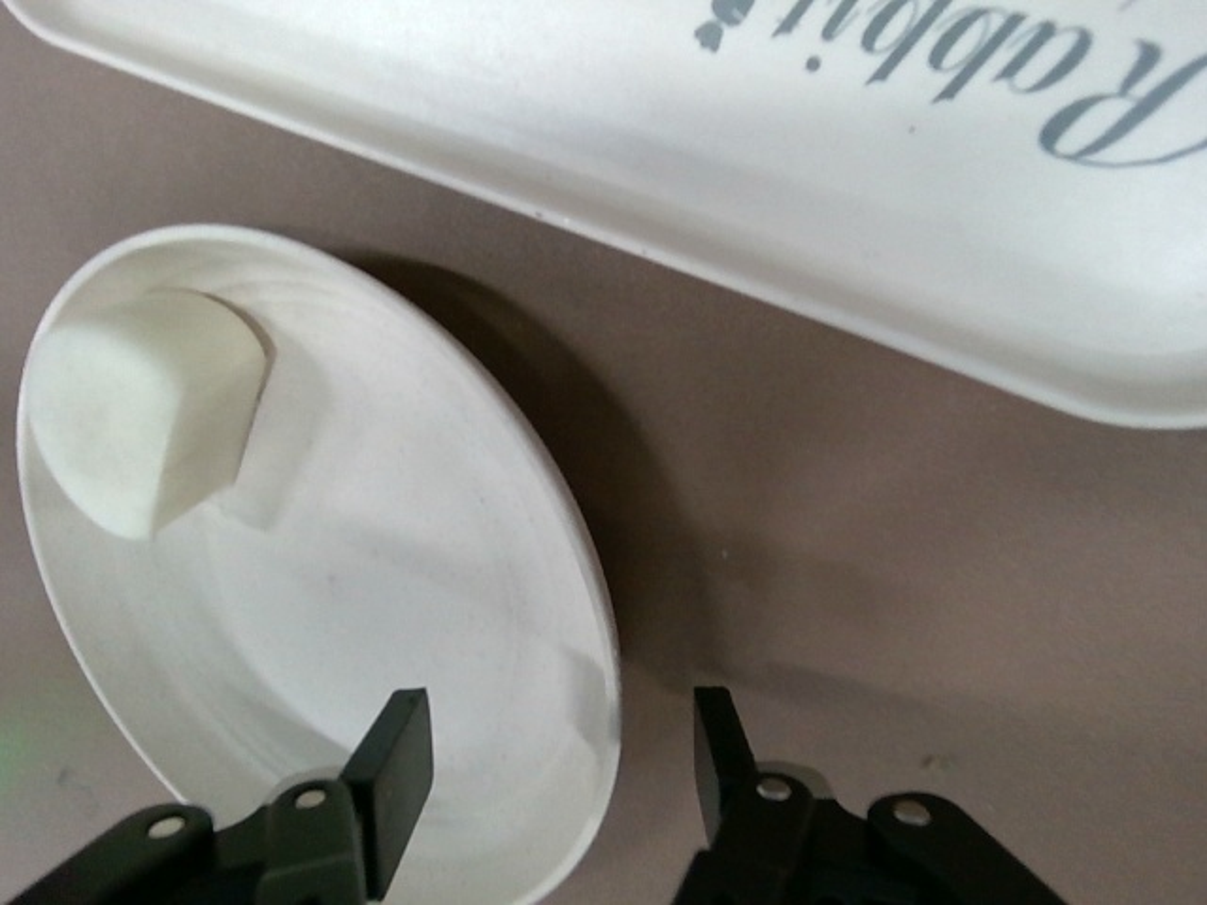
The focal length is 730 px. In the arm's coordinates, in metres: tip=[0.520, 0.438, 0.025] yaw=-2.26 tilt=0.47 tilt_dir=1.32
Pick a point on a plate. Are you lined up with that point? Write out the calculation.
Plate: at (396, 542)
Spot straight below the gripper: (582, 691)
Error right in the image: about -0.057 m
Error up in the image: about 0.025 m
Image right, in the arm's axes = (cos(yaw), sin(yaw)) = (cos(-2.26), sin(-2.26)) = (-0.636, -0.772)
Image up, in the arm's axes = (-sin(yaw), cos(yaw)) = (0.772, -0.636)
Move = error right * image right + error up * image up = -0.057 * (-0.636, -0.772) + 0.025 * (0.772, -0.636) = (0.056, 0.028) m
Target = tip + move = (0.520, 0.438) + (0.056, 0.028) = (0.576, 0.466) m
Distance to move = sqrt(0.056^2 + 0.028^2) = 0.063 m
Lined up (within 0.02 m)? 0.063 >= 0.02, so no
